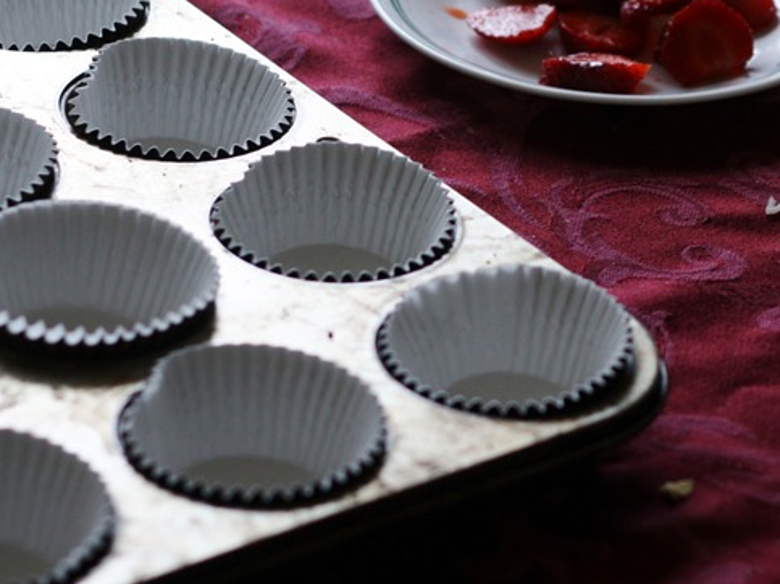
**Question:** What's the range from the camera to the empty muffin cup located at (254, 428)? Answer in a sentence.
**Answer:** The empty muffin cup located at (254, 428) has a depth from the camera of 0.716m.

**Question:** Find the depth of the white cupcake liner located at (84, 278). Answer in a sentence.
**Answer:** In this image, the depth of the white cupcake liner located at (84, 278) is roughly 0.752m.

